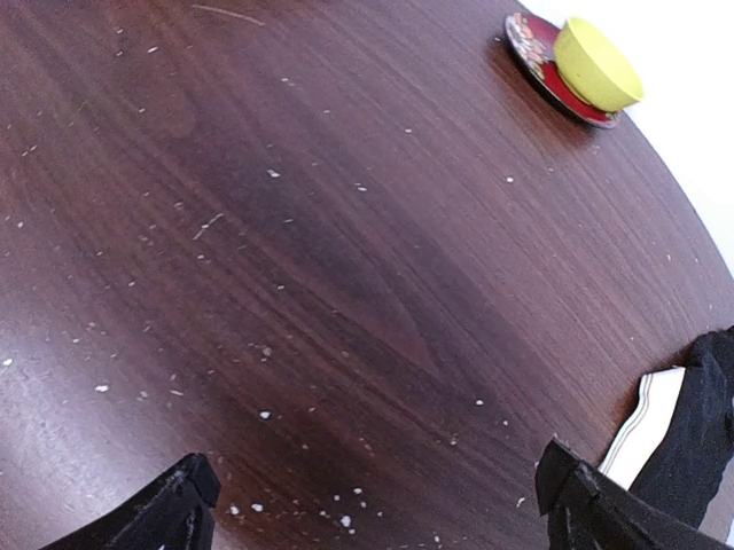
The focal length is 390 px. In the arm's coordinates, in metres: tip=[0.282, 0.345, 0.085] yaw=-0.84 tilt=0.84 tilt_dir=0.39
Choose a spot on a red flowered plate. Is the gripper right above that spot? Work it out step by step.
Red flowered plate: pixel (531, 34)
Spot straight below the gripper: (320, 454)
Offset right in the image ≈ 0.203 m
Offset up in the image ≈ 0.374 m
Image right, in the arm's axes = (cos(yaw), sin(yaw)) = (cos(-0.84), sin(-0.84)) = (0.667, -0.745)
Image up, in the arm's axes = (-sin(yaw), cos(yaw)) = (0.745, 0.667)
Move = offset right × image right + offset up × image up = 0.203 × (0.667, -0.745) + 0.374 × (0.745, 0.667) = (0.414, 0.098) m
Target = tip + move = (0.282, 0.345) + (0.414, 0.098) = (0.696, 0.443) m
Distance to move = √(0.414² + 0.098²) = 0.425 m
Lined up (within 0.02 m)? 0.425 ≥ 0.02, so no
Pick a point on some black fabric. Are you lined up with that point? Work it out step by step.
Black fabric: pixel (679, 480)
Spot straight below the gripper: (320, 454)
Offset right in the image ≈ 0.303 m
Offset up in the image ≈ -0.071 m
Image right, in the arm's axes = (cos(yaw), sin(yaw)) = (cos(-0.84), sin(-0.84)) = (0.667, -0.745)
Image up, in the arm's axes = (-sin(yaw), cos(yaw)) = (0.745, 0.667)
Move = offset right × image right + offset up × image up = 0.303 × (0.667, -0.745) + (-0.071) × (0.745, 0.667) = (0.149, -0.273) m
Target = tip + move = (0.282, 0.345) + (0.149, -0.273) = (0.431, 0.072) m
Distance to move = √(0.149² + (-0.273)²) = 0.311 m
Lined up (within 0.02 m)? 0.311 ≥ 0.02, so no
